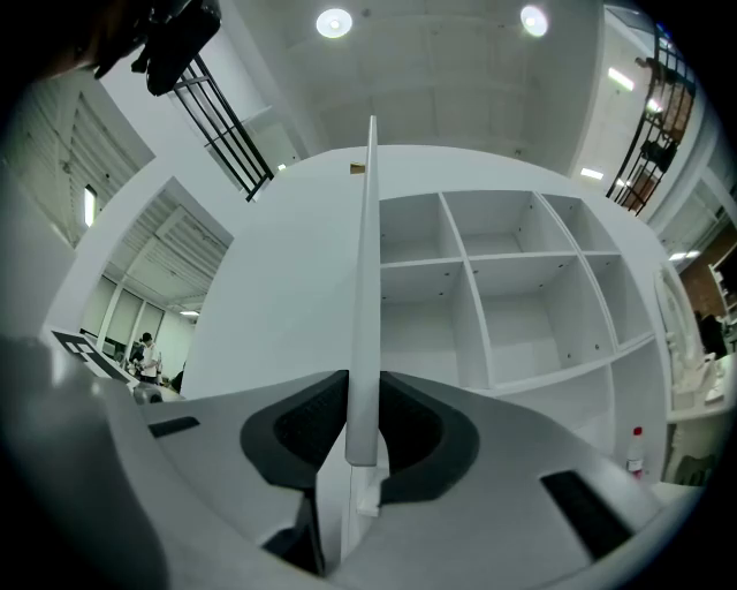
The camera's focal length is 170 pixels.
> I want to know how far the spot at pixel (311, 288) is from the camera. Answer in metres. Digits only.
0.792
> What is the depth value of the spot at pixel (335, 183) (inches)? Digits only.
49.8
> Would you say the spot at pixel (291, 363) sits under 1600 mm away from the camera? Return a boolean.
True
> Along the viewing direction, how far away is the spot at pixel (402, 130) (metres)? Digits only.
2.915
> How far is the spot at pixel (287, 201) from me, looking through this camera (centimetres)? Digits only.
136.3
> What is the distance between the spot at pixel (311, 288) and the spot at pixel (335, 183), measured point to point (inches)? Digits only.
38.3
